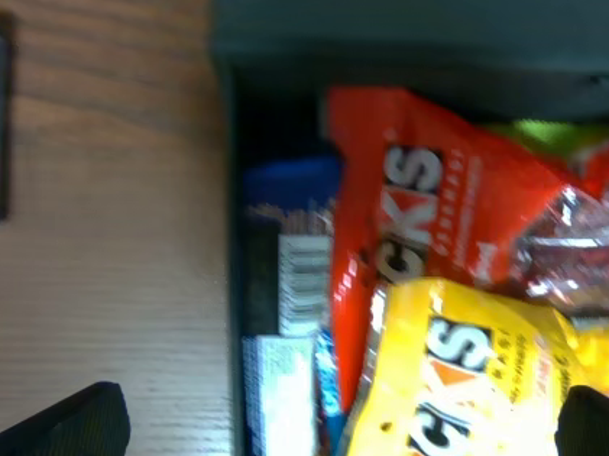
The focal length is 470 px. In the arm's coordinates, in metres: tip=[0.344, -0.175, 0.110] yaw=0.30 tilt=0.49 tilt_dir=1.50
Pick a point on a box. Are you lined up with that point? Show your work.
Box: at (530, 49)
Where the gripper would land: (297, 339)
Error right in the picture ≈ 0.068 m
Error up in the picture ≈ 0.094 m
Picture right, in the arm's axes = (cos(yaw), sin(yaw)) = (cos(0.30), sin(0.30)) = (0.955, 0.296)
Picture up, in the arm's axes = (-sin(yaw), cos(yaw)) = (-0.296, 0.955)
Move = error right × picture right + error up × picture up = 0.068 × (0.955, 0.296) + 0.094 × (-0.296, 0.955) = (0.037, 0.110) m
Target = tip + move = (0.344, -0.175) + (0.037, 0.110) = (0.381, -0.065) m
Distance to move = √(0.037² + 0.110²) = 0.116 m
Lined up (within 0.02 m)? 0.116 ≥ 0.02, so no
